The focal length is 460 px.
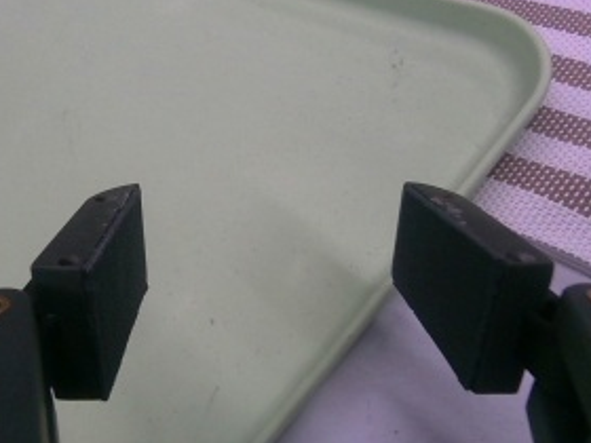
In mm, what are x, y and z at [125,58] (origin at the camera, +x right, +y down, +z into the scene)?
(-83, -80, 216)

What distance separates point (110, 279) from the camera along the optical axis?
7.7cm

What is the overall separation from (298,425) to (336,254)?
0.163 ft

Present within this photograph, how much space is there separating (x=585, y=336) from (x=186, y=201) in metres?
0.126

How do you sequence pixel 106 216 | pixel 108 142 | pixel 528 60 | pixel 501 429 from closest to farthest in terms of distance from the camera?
pixel 106 216 → pixel 501 429 → pixel 528 60 → pixel 108 142

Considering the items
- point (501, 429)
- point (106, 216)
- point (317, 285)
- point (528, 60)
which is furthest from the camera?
point (528, 60)

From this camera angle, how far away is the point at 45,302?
0.222 feet

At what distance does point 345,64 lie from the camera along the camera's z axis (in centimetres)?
18.3

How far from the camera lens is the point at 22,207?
0.179 metres

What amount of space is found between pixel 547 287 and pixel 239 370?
0.082 metres

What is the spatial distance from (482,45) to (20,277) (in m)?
0.188

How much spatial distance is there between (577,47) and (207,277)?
0.146 m

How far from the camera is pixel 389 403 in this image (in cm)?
12.0

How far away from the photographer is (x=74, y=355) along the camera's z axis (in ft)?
0.230

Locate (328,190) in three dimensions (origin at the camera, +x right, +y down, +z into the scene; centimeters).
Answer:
(1.0, -1.0, 15.4)

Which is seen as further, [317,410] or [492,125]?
[492,125]

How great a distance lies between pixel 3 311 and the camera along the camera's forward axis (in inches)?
2.54

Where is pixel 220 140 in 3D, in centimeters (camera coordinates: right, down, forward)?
(-2.9, -3.1, 17.6)

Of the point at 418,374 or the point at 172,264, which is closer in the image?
the point at 418,374

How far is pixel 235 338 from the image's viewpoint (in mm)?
133

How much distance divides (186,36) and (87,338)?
0.181 m

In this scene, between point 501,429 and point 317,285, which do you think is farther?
point 317,285

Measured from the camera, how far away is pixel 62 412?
13.0 cm
